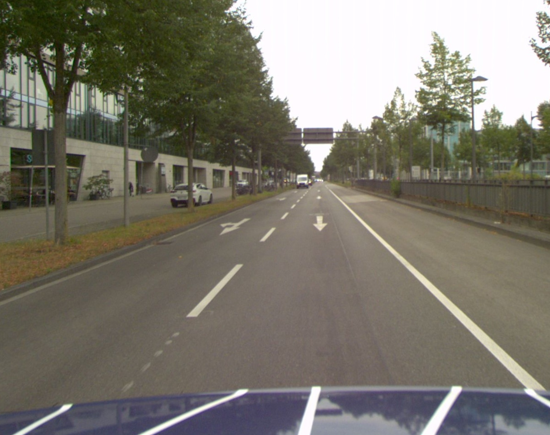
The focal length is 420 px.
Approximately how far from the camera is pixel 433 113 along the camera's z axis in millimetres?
17319

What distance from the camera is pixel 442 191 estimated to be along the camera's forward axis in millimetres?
17056

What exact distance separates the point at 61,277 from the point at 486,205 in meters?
11.5

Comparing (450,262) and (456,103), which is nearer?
(450,262)

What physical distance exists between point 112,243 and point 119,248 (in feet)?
2.72

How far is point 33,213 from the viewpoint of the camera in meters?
23.7

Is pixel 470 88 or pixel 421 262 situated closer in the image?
pixel 421 262

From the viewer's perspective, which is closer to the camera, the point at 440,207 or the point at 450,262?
the point at 450,262

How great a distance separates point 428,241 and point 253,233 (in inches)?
221

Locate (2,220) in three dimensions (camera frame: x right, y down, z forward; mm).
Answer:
(-12304, 18, 20638)

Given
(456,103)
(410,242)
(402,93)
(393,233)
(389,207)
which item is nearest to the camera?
(410,242)

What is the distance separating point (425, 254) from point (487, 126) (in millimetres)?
33123

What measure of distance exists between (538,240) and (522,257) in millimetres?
1383

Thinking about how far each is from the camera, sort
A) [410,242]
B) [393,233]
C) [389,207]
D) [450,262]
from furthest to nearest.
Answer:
[389,207] → [393,233] → [410,242] → [450,262]

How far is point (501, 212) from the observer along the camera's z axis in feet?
36.7

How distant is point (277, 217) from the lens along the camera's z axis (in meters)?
18.1

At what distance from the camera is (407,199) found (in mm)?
23683

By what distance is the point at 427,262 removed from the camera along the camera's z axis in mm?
7873

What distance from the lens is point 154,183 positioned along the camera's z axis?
164 ft

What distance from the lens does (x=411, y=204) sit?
21.0 m

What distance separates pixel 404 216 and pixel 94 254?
1158 centimetres

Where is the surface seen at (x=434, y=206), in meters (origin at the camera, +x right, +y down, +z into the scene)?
(7.19, -0.49, 17.87)

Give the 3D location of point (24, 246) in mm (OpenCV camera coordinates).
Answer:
(-6878, 744, 12570)
